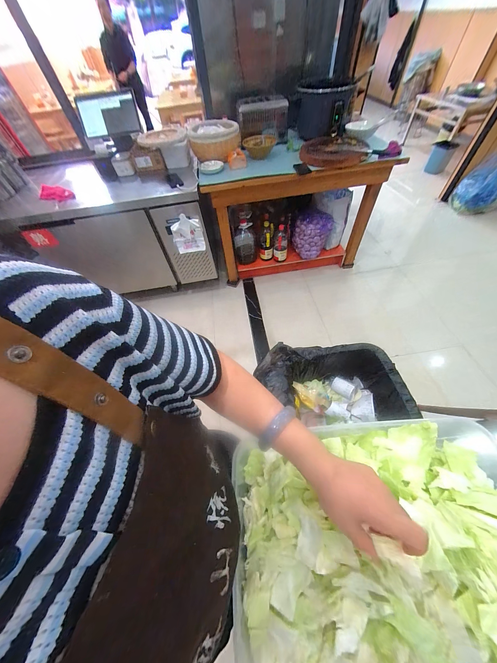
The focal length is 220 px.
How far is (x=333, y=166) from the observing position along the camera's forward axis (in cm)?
128.4

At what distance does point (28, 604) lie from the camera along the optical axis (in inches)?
4.54

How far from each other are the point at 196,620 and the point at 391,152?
1.927m

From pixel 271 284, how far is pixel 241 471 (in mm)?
1724

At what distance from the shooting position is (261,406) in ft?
1.045

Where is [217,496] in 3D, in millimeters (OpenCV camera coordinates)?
(-40, 213, 287)

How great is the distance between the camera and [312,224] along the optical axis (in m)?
1.650

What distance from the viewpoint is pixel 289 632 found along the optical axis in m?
0.289

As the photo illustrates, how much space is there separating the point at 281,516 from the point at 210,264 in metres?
1.543

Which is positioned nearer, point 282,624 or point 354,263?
point 282,624

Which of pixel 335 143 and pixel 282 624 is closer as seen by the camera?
pixel 282 624

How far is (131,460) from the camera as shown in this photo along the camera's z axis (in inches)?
7.20

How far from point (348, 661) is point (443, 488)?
9.59 inches

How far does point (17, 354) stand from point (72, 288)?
0.062m

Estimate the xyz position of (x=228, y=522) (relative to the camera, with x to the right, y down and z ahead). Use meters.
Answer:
(-0.025, 0.238, 0.278)

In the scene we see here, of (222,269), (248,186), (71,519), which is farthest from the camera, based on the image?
(222,269)

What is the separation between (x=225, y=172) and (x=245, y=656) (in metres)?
1.710

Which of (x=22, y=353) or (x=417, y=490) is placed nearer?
(x=22, y=353)

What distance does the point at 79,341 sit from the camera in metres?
0.170

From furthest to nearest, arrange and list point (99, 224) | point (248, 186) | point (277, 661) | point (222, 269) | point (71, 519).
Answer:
1. point (222, 269)
2. point (99, 224)
3. point (248, 186)
4. point (277, 661)
5. point (71, 519)

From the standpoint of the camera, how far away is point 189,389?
280 millimetres

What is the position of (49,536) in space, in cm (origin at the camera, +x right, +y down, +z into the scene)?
(-11.0, 11.3, 12.3)

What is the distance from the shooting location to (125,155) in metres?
1.478
